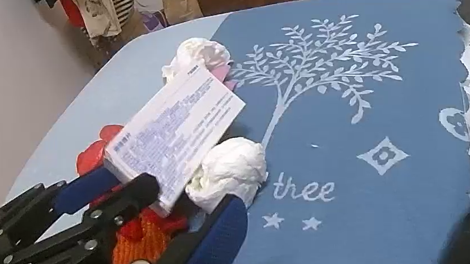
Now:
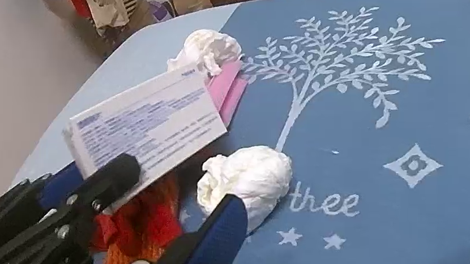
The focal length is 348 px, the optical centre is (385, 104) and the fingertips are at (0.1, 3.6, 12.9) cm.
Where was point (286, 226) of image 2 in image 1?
[270, 212]
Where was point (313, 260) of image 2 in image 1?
[293, 240]
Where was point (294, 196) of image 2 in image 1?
[277, 185]
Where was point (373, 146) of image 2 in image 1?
[348, 140]
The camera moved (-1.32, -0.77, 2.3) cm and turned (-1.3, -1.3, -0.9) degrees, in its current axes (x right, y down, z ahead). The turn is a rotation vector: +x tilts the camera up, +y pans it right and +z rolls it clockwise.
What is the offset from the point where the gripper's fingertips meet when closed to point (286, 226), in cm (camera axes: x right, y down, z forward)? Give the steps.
In image 1: (270, 212)
Lens distortion: large, but it has little effect on this depth
Without the rotation = (270, 212) rotated by (1.3, 1.3, 0.9) degrees = (278, 201)
Disparity in y = 201 - 226 = -25 px
Pixels from centre = 201 - 104 = 97 px
Depth = (focal length × move down - pixels from centre × move ahead) / disparity = (348 × (-0.77) - 97 × 2.3) / (-25) = (-267.96 - 223.1) / (-25) = -491.06 / (-25) = 19.6 cm
Right of the camera ≈ -6.0 cm
Down from the camera ≈ 7.5 cm
From the fingertips = (right, down, depth) - fingertips = (-6.0, 7.5, 19.6) - (0.1, 3.6, 12.9) = (-6.1, 3.9, 6.7) cm
If I closed now, would that point be between the fingertips? no
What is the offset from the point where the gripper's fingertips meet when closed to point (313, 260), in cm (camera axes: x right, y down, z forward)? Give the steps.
In image 1: (293, 240)
Lens distortion: too large to triangulate
Depth ≈ 17.2 cm
Right of the camera ≈ -3.9 cm
Down from the camera ≈ 8.5 cm
From the fingertips = (right, down, depth) - fingertips = (-3.9, 8.5, 17.2) - (0.1, 3.6, 12.9) = (-4.0, 4.9, 4.3) cm
If I closed now, would that point be between the fingertips? no
